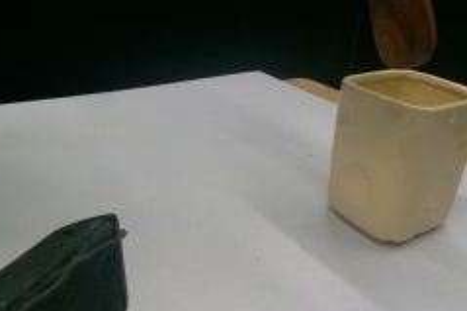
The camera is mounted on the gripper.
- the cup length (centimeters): 13.7
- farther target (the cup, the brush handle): cup
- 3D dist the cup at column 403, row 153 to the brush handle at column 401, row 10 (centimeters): 9.3
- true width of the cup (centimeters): 9.8
